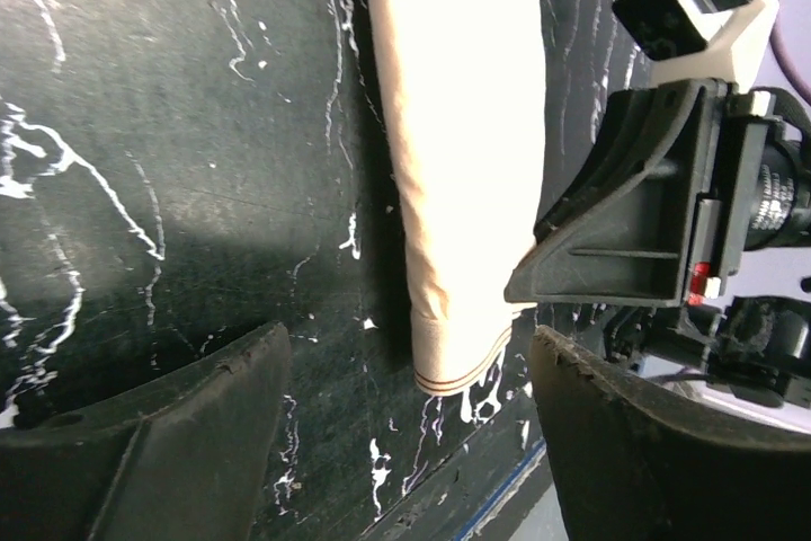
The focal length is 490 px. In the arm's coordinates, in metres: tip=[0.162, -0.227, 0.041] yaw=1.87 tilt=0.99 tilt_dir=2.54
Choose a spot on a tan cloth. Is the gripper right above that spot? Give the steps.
Tan cloth: pixel (460, 51)
Spot straight below the gripper: (338, 308)
Gap right in the image ≈ 0.037 m
Gap up in the image ≈ 0.083 m
Image right, in the arm's axes = (cos(yaw), sin(yaw)) = (cos(1.87), sin(1.87)) = (-0.295, 0.956)
Image up, in the arm's axes = (-sin(yaw), cos(yaw)) = (-0.956, -0.295)
Move = gap right × image right + gap up × image up = 0.037 × (-0.295, 0.956) + 0.083 × (-0.956, -0.295) = (-0.090, 0.011) m
Target = tip + move = (0.162, -0.227) + (-0.090, 0.011) = (0.072, -0.216) m
Length of the move = √((-0.090)² + 0.011²) = 0.091 m
Lined up (within 0.02 m)? 0.091 ≥ 0.02, so no
